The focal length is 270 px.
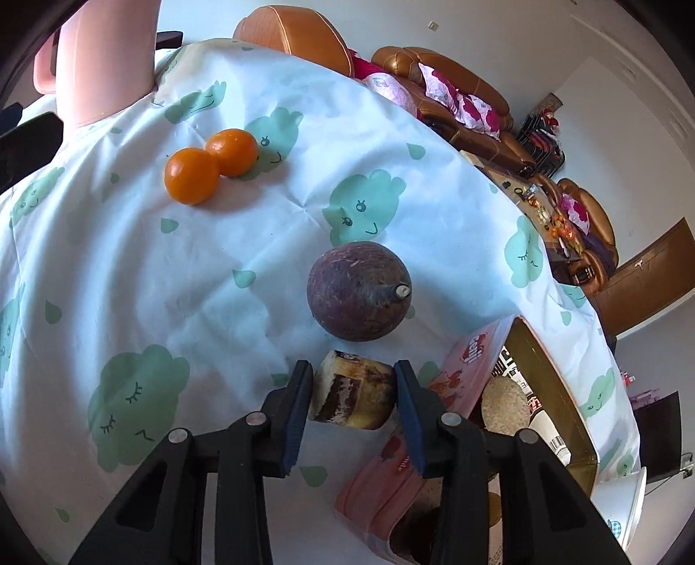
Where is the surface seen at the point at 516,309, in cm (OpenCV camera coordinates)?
(11.3, 0.7, 15.8)

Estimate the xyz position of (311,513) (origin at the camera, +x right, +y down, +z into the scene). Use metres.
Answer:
(-0.018, 0.100, 0.095)

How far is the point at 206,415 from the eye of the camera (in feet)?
0.32

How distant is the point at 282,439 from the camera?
68 mm

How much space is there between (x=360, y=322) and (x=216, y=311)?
0.230ft

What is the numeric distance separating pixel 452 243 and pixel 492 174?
1.50 meters

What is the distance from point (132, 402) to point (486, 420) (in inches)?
6.11

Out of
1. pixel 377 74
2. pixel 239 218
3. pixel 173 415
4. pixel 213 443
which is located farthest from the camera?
pixel 377 74

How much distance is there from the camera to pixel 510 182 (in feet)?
4.48

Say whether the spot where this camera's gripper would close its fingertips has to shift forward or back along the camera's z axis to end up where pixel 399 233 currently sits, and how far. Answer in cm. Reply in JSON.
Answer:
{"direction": "forward", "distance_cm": 4.4}

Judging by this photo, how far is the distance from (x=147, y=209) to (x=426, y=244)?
18.4 cm

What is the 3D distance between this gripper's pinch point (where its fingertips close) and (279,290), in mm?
56

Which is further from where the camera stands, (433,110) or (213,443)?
(433,110)

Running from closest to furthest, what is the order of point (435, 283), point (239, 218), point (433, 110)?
point (239, 218) → point (435, 283) → point (433, 110)

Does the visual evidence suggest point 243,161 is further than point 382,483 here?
Yes

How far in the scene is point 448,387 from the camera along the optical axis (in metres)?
0.13

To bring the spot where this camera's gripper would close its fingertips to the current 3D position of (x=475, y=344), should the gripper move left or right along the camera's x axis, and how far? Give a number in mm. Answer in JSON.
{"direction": "right", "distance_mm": 73}

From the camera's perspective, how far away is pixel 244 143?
14.2cm

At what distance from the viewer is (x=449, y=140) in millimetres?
1687

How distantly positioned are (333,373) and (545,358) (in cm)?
14.4

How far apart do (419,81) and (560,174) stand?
2692mm

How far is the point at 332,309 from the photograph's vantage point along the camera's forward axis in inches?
4.52

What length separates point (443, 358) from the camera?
0.16m

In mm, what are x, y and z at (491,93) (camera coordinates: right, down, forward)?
(1561, -2292, 1990)

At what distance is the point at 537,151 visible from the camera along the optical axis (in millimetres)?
2474

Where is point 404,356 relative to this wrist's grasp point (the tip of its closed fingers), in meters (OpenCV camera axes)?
(0.030, -0.003, 0.023)

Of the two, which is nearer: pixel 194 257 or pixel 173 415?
pixel 173 415
